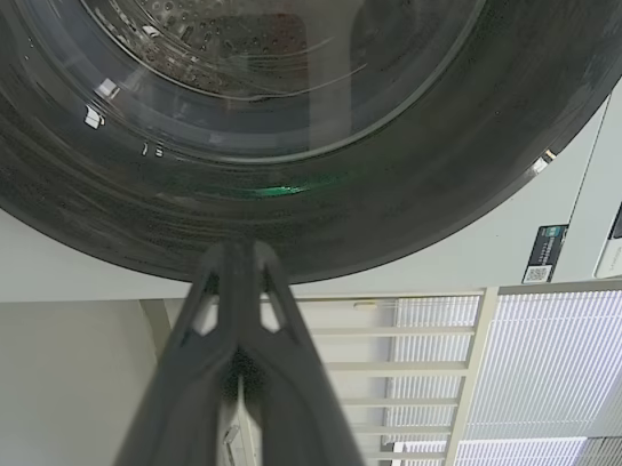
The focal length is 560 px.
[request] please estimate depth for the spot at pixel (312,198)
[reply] Approx. 437 millimetres.
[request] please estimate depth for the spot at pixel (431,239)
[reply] Approx. 417 millimetres.
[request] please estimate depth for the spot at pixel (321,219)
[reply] Approx. 438 millimetres.
